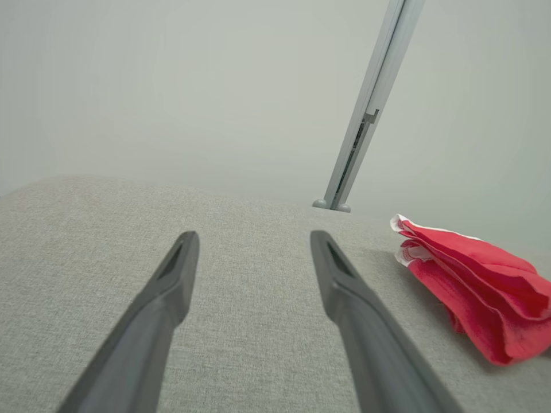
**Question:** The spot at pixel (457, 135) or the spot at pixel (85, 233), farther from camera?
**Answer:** Looks like the spot at pixel (457, 135).

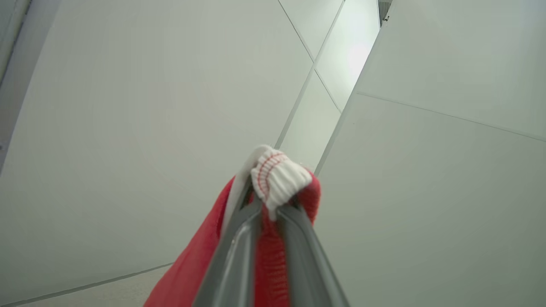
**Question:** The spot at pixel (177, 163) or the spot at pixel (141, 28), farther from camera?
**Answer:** Looks like the spot at pixel (177, 163).

